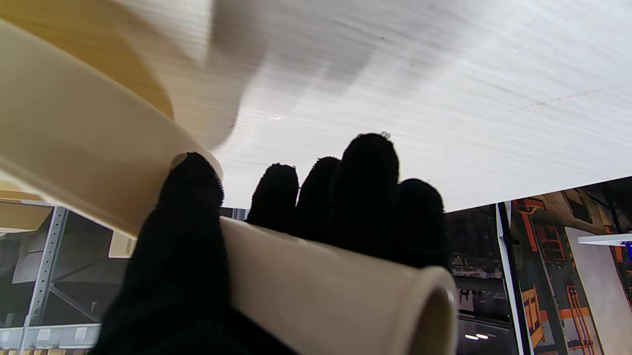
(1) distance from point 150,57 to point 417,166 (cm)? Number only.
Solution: 23.1
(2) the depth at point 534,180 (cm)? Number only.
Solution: 29.1
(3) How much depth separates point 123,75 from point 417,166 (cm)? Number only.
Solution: 11.9
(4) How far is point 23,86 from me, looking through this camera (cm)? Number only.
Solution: 7.6
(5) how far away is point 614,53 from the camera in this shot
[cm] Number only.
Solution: 11.9
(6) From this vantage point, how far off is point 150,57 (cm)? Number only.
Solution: 13.0
